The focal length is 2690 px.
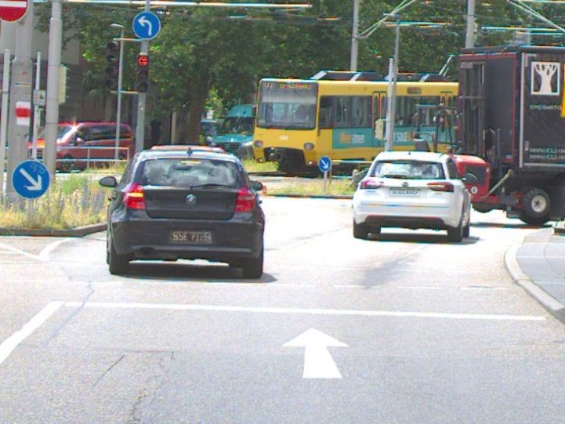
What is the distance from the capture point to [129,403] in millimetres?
15080

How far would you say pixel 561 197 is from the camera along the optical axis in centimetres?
5489

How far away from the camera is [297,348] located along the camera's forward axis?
19679 millimetres

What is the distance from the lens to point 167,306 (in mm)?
23974

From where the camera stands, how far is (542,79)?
54.5 m

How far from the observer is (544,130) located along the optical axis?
54.6 metres

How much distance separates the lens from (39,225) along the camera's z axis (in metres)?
40.5

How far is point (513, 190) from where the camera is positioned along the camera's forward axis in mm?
54630

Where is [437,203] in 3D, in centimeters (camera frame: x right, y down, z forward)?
(254, -14, 4393)

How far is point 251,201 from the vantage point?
2923cm
